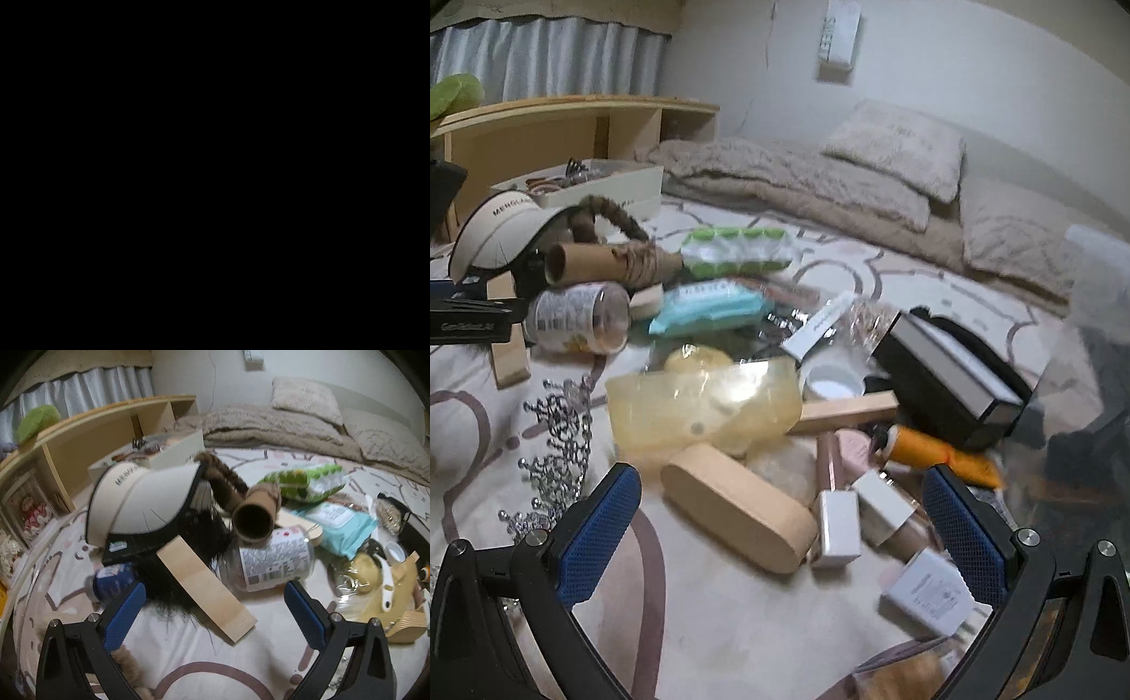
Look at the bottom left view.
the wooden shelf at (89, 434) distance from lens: 19.4 inches.
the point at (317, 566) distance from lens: 7.6 inches.
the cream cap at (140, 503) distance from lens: 7.8 inches.
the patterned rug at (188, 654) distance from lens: 5.3 inches.
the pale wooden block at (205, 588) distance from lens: 6.1 inches.
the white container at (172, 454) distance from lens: 13.9 inches.
